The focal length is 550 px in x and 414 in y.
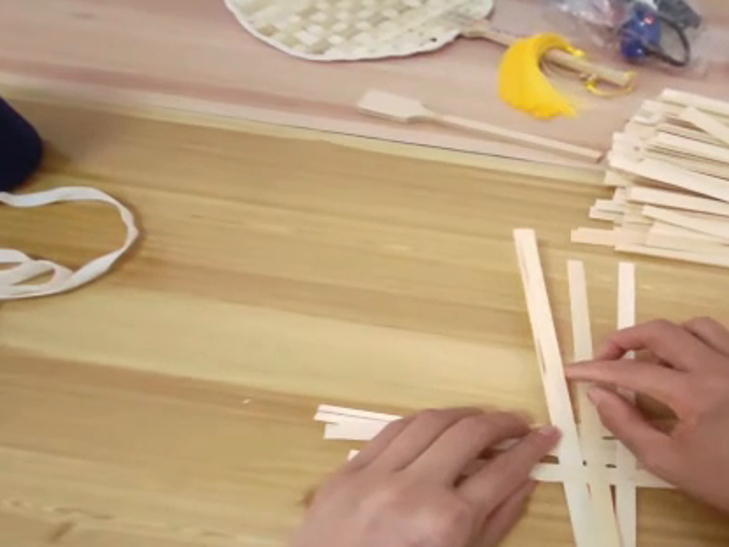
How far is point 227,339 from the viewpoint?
332 mm

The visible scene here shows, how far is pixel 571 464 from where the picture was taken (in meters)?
0.24

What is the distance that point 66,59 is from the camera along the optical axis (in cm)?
50.4

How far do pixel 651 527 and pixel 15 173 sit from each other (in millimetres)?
443

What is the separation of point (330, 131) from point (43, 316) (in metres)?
0.23

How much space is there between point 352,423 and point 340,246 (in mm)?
146

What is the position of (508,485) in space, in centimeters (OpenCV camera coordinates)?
(5.7, 11.3, 20.5)

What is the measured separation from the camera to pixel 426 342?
30.8 centimetres

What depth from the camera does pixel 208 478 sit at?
11.12 inches

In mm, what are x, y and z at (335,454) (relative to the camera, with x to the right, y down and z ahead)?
(-14, 119, 275)

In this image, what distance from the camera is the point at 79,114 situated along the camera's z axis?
18.32 inches

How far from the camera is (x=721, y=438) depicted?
17.9 cm

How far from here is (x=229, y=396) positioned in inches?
12.07

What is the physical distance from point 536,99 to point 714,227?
0.607 feet

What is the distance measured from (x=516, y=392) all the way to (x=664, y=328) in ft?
0.29

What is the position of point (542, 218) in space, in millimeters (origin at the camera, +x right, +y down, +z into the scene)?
(115, -47, 350)

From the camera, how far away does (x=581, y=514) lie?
0.742ft
